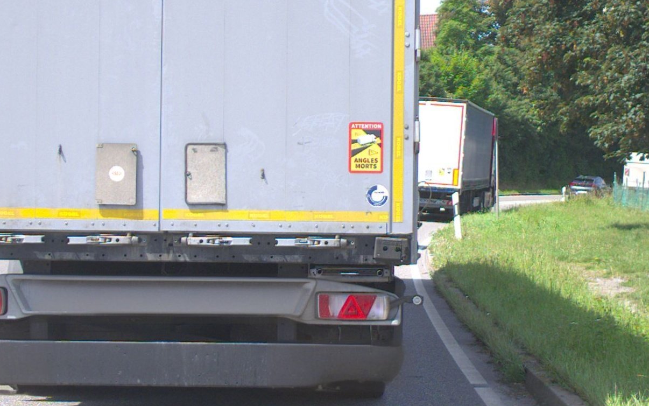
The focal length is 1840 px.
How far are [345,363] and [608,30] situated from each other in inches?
1098

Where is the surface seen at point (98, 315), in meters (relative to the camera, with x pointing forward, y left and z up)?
(9.39, 1.16, -0.57)

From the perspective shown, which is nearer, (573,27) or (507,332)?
(507,332)

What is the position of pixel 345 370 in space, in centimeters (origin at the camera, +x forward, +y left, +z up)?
(915, -10, -82)

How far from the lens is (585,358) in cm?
1254

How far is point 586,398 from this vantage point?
11.0 m

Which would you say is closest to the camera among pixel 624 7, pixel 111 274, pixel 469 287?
pixel 111 274

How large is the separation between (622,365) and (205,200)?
3853 millimetres

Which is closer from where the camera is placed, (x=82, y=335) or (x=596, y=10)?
(x=82, y=335)

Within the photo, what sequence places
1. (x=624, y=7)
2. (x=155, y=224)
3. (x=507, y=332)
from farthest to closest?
(x=624, y=7)
(x=507, y=332)
(x=155, y=224)

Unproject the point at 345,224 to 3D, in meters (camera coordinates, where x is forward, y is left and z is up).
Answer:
(9.05, -0.10, -0.10)

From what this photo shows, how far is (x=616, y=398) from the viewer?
33.3ft

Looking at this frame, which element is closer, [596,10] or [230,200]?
[230,200]

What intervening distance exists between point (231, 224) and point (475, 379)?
4.73 m

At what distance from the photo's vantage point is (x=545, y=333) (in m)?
14.5

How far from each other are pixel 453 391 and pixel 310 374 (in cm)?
355

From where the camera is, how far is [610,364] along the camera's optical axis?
40.0 ft

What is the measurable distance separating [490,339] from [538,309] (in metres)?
0.72

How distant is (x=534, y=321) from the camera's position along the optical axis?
15583 mm

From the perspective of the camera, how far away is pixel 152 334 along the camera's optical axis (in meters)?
9.78

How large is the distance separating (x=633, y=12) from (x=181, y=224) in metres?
27.5

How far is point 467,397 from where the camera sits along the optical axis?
12.3 meters

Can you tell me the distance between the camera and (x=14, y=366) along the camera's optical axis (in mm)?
9188
